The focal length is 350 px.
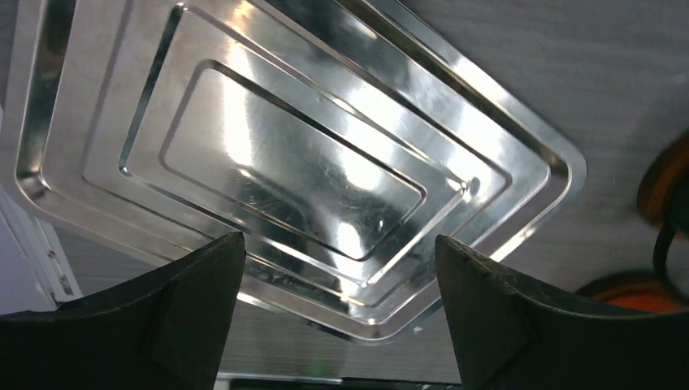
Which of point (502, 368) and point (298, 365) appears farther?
point (298, 365)

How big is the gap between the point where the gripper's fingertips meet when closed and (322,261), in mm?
157

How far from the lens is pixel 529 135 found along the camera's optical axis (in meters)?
0.24

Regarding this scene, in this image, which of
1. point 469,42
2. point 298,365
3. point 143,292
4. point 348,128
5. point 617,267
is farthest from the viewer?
point 298,365

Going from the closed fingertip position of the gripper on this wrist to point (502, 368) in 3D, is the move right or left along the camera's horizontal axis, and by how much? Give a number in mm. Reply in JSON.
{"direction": "right", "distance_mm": 41}

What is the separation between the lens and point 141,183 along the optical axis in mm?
254

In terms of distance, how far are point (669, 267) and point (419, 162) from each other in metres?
0.26

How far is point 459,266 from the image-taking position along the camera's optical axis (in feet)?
0.38

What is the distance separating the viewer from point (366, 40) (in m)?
0.20

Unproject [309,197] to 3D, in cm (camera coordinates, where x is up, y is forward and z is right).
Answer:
(0.0, 26.3, -2.6)

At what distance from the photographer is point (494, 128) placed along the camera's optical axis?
233mm

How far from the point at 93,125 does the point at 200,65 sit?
8.7 centimetres

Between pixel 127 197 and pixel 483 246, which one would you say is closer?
pixel 127 197

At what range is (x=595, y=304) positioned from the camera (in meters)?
0.08

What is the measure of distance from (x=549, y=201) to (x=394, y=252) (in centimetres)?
12.5

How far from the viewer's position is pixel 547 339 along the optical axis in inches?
2.62

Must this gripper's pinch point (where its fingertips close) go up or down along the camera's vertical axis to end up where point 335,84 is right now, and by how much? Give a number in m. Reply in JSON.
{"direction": "up", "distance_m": 0.087}

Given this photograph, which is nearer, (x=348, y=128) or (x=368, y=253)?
(x=348, y=128)

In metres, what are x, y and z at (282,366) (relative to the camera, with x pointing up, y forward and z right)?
(-0.192, 0.396, -0.070)

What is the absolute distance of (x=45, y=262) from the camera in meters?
0.33

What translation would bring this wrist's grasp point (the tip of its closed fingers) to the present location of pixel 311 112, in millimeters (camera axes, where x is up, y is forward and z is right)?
(72, 76, -18)

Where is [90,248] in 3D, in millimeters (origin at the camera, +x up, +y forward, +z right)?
(-42, 290, -212)

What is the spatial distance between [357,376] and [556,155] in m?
0.32

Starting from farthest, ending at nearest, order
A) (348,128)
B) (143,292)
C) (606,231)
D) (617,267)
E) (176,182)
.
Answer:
(617,267)
(606,231)
(176,182)
(348,128)
(143,292)

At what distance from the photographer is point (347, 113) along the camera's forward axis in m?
0.23

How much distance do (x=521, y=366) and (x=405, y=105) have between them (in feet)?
0.57
